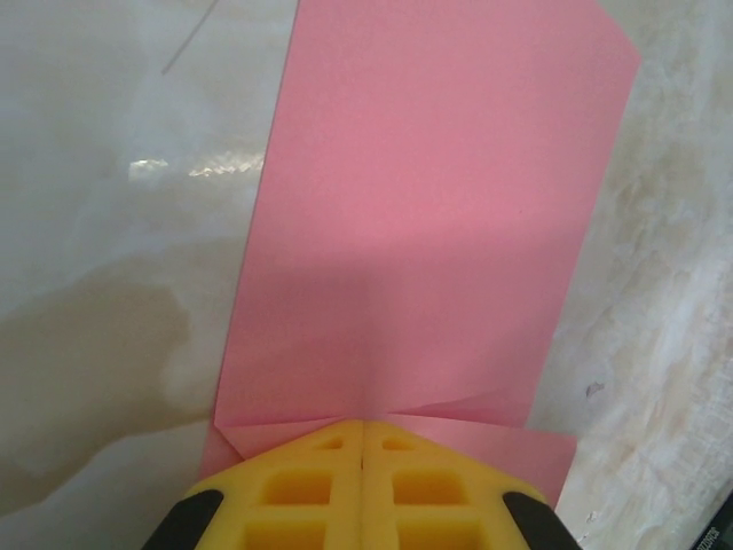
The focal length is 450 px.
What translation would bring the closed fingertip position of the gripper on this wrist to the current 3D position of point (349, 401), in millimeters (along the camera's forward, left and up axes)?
(-4, 3, 10)

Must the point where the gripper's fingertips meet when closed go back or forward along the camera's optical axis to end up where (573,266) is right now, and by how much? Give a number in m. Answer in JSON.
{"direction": "forward", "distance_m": 0.037}

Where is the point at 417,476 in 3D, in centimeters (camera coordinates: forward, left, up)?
(7.1, -0.9, -3.1)

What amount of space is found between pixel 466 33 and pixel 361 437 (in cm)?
7.8

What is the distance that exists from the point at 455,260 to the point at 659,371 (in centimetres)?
15.6

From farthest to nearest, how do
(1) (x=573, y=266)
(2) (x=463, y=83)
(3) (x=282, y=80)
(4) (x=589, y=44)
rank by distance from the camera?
(1) (x=573, y=266), (4) (x=589, y=44), (2) (x=463, y=83), (3) (x=282, y=80)

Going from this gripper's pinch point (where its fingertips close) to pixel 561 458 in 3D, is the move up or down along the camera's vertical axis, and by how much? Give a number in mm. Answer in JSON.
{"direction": "down", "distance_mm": 29}

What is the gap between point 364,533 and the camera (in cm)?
5.5

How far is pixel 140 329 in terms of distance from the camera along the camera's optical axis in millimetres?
63

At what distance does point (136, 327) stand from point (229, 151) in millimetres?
28

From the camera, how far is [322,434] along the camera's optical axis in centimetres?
8.3

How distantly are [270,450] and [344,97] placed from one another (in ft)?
0.20

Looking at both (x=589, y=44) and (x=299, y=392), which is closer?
(x=299, y=392)

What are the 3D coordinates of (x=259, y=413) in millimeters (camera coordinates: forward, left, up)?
(77, 17, -23)

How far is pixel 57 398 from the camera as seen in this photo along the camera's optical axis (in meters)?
0.06

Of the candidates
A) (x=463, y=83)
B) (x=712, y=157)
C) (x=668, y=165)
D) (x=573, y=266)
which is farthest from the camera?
(x=712, y=157)

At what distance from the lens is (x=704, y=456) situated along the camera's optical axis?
0.29 metres

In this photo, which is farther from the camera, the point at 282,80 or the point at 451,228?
the point at 451,228

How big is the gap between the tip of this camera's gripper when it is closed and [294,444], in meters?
0.02

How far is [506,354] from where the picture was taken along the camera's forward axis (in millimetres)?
121

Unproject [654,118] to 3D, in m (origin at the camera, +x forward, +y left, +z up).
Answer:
(0.140, -0.093, 0.050)

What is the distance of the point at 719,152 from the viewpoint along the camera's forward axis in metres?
0.18

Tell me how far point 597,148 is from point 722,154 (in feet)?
0.33

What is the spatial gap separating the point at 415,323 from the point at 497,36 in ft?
0.20

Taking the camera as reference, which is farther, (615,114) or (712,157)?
(712,157)

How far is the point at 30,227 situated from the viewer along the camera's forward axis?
0.172 feet

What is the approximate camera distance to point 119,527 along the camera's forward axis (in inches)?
2.66
